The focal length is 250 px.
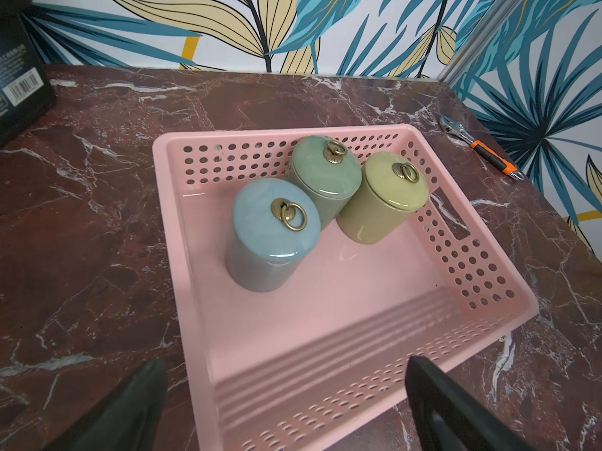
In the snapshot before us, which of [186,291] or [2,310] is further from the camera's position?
[2,310]

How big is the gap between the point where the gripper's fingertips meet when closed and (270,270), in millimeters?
122

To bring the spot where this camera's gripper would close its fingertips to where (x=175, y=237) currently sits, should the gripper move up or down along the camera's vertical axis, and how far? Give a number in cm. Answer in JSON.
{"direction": "up", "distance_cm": 4.1}

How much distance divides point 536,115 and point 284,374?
2.464ft

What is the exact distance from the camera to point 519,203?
0.528 metres

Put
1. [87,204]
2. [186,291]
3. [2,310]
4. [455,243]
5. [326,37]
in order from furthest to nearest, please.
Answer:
[326,37] > [455,243] > [87,204] > [2,310] > [186,291]

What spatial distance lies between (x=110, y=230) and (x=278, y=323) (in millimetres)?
197

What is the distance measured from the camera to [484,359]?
327 millimetres

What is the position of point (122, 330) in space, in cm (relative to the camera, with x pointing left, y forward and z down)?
(15.9, 21.5, 8.8)

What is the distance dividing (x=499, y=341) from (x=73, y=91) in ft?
2.091

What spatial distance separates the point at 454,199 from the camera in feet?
1.091

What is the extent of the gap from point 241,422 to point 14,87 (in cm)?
37.8

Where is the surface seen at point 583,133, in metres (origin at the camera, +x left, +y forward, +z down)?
(-0.572, 0.551, -0.176)

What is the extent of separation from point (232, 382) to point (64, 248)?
0.199m

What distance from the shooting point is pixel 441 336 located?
0.994 ft

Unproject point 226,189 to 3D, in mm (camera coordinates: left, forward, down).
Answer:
(94, 311, -42)

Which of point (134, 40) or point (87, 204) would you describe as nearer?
point (87, 204)

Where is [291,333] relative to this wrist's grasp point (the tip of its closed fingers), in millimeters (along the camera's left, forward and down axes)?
(5, 166, 55)

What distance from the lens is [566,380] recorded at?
13.95 inches

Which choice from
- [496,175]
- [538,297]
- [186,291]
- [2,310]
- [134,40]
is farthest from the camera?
[496,175]

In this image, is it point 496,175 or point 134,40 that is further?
point 496,175

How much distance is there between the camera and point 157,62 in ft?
1.312

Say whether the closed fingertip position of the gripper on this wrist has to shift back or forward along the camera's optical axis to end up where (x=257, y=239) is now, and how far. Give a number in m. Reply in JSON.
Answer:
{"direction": "forward", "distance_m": 0.104}

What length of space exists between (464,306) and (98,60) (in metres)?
0.616

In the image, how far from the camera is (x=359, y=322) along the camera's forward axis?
293 millimetres

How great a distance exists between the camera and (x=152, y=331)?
0.223m

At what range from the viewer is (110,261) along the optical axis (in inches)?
9.31
